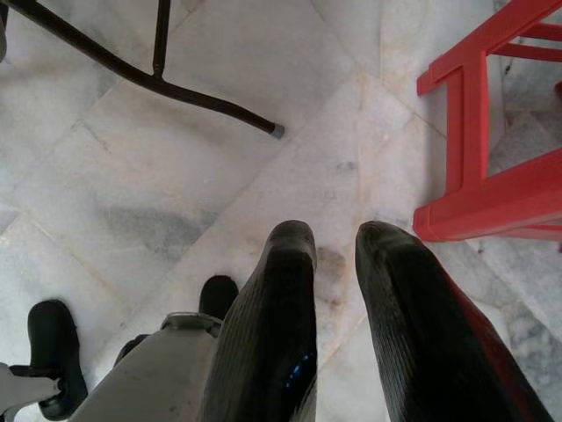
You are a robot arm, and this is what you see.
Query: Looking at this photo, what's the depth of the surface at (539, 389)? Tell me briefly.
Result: It's 26.5in away.
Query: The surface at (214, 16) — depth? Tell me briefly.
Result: 28.3in.
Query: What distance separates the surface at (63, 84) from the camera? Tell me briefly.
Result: Somewhere near 26.8in.
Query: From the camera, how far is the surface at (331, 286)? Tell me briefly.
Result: The camera is 26.2in from the surface at (331, 286).
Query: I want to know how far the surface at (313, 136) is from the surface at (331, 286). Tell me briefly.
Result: Estimated: 11.4in.
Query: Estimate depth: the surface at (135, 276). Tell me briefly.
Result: Close to 25.3in.
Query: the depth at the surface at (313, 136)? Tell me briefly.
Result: I'd say 27.5in.
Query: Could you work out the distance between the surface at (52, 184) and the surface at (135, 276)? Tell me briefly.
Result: Best guess: 9.2in.
